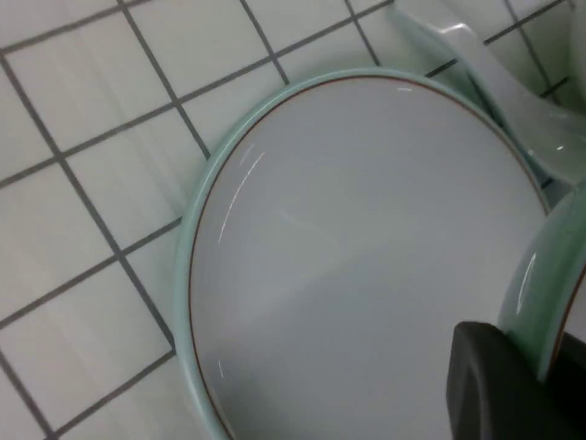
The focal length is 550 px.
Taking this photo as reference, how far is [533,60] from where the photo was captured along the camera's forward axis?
0.30 meters

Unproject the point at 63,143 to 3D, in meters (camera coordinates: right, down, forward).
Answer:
(-0.078, -0.026, 0.189)

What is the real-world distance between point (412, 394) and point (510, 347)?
126mm

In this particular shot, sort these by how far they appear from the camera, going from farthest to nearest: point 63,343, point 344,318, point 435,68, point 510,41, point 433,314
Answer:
1. point 510,41
2. point 435,68
3. point 433,314
4. point 344,318
5. point 63,343

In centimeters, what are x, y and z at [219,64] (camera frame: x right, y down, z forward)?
(-2.9, -6.1, 21.8)

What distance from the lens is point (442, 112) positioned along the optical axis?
0.24 m

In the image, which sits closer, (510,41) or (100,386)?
(100,386)

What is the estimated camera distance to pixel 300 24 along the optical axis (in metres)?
0.24

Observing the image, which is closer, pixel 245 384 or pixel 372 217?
pixel 245 384

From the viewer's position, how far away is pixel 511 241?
25.5 centimetres

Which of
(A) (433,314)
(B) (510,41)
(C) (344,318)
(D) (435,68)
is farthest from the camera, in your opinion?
(B) (510,41)

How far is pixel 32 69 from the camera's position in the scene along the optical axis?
18.8cm

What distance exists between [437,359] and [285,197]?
0.310 feet

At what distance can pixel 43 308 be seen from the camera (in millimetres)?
178

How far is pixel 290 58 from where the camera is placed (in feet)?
0.76

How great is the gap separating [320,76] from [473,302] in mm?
119

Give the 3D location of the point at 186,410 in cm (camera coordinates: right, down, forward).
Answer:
(-3.7, 6.6, 19.2)

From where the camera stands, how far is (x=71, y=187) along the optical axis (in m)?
0.19

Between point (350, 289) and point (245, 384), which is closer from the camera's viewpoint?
point (245, 384)

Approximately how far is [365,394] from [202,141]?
115 millimetres

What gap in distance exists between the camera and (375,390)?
0.21 m

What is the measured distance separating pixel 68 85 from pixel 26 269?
2.54 inches

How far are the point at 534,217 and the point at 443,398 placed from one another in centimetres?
9.4
